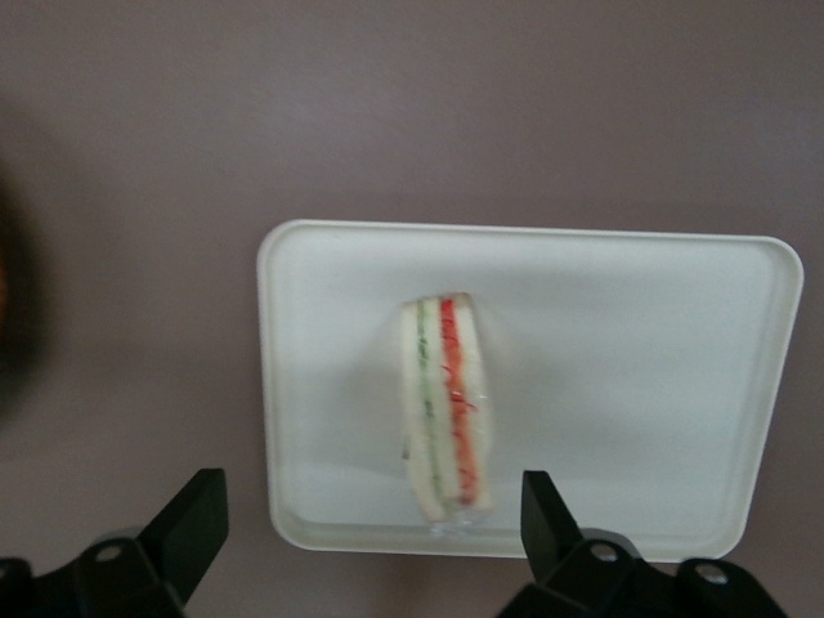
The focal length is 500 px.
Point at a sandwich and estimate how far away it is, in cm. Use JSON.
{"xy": [444, 406], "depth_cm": 31.8}
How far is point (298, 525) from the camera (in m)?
0.408
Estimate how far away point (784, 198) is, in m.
0.336
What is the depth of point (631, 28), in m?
0.312
